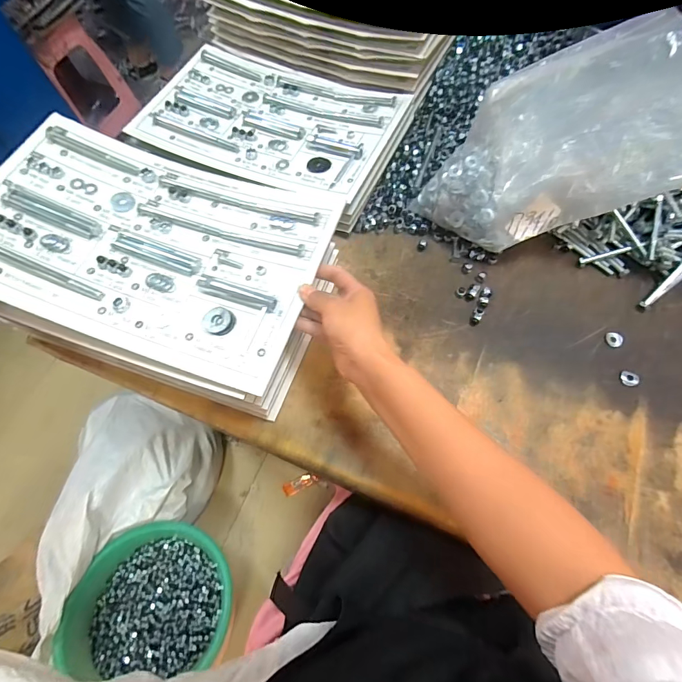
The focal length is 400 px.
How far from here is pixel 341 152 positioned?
0.58 meters

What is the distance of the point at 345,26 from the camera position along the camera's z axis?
0.61m

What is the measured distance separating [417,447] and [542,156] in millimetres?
401

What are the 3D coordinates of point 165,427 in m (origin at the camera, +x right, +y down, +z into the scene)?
(-0.452, 0.222, 1.021)

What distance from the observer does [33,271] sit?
43.2 cm

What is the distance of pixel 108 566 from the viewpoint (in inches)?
36.52

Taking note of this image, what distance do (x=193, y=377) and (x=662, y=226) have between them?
61.9 centimetres

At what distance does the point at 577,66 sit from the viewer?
470 mm

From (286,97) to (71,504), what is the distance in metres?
0.95

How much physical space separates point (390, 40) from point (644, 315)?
1.763 ft

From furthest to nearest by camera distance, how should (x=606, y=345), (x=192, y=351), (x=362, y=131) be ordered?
(x=362, y=131) > (x=606, y=345) > (x=192, y=351)

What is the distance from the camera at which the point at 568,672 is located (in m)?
0.25

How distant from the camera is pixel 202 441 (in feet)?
3.52

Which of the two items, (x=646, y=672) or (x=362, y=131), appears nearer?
(x=646, y=672)

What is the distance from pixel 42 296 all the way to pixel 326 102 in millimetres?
506

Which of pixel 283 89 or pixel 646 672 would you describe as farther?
pixel 283 89

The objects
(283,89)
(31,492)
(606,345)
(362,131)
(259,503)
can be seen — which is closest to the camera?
(606,345)

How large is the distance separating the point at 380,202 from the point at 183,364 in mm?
386

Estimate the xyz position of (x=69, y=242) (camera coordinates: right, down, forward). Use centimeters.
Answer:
(-30.9, -11.2, 45.1)

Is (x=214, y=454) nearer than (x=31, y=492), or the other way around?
(x=214, y=454)

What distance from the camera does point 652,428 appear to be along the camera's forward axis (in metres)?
0.47

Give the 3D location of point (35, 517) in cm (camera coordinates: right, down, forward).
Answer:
(-93.8, 54.3, 121.3)

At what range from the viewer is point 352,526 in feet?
1.73
